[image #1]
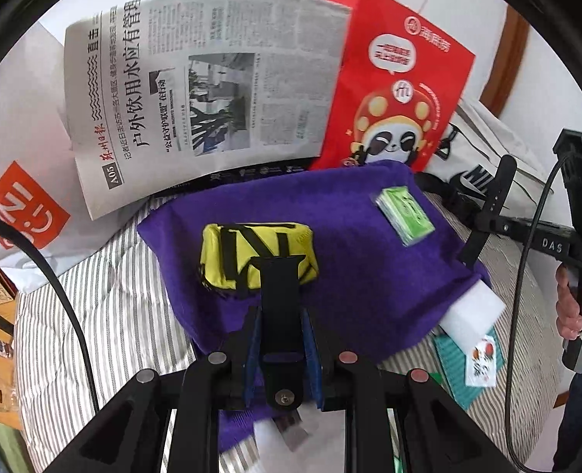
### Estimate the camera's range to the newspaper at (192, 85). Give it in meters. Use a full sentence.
Relative to the camera, the newspaper at (192, 85) sits at a depth of 0.169 m.

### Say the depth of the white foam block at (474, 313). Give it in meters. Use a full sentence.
The camera sees the white foam block at (474, 313) at a depth of 0.176 m.

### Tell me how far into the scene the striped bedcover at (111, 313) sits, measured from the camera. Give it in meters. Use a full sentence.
From the lens, the striped bedcover at (111, 313) is about 0.167 m away.

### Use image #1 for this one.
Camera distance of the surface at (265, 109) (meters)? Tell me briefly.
The surface at (265, 109) sits 0.216 m from the camera.

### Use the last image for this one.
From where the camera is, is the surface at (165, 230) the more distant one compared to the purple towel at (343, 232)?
Nope

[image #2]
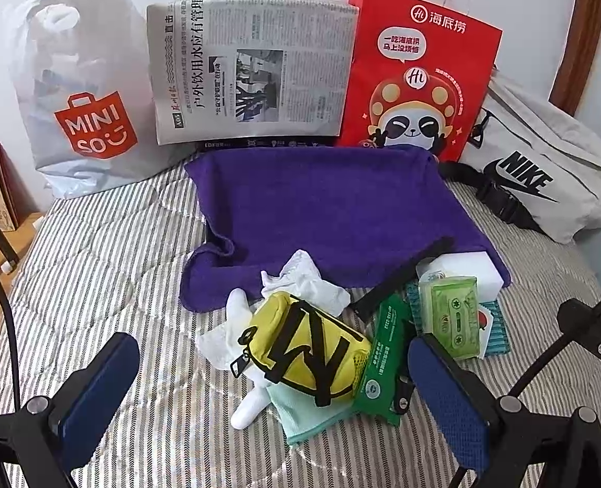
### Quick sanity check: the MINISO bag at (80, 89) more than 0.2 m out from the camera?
Yep

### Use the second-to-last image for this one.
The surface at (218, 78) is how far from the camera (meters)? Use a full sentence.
From the look of it, the surface at (218, 78) is 0.174 m from the camera.

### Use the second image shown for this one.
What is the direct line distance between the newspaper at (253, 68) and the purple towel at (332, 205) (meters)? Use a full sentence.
The 3D distance between the newspaper at (253, 68) and the purple towel at (332, 205) comes to 0.210 m.

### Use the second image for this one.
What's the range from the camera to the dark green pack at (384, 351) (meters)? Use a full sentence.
The camera's distance to the dark green pack at (384, 351) comes out to 0.271 m.

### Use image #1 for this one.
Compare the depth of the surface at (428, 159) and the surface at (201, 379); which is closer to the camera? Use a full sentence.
Of the surface at (428, 159) and the surface at (201, 379), the one in front from the camera's view is the surface at (201, 379).

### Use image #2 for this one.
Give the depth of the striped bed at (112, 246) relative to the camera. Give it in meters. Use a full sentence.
Measured from the camera, the striped bed at (112, 246) is 0.334 m away.

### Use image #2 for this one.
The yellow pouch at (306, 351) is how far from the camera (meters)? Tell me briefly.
The depth of the yellow pouch at (306, 351) is 0.243 m.

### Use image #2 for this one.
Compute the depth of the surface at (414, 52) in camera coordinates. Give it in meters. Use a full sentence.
From the look of it, the surface at (414, 52) is 0.374 m from the camera.

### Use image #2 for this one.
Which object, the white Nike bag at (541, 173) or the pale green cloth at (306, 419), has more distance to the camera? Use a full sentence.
For the white Nike bag at (541, 173) versus the pale green cloth at (306, 419), the deeper object is the white Nike bag.

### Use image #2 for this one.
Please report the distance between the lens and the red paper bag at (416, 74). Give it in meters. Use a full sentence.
The camera sees the red paper bag at (416, 74) at a depth of 0.399 m.

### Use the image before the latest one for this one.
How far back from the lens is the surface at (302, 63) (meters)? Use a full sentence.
Measured from the camera, the surface at (302, 63) is 0.191 m away.

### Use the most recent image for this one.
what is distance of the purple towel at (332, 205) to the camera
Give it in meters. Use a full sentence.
Measured from the camera, the purple towel at (332, 205) is 0.414 m away.

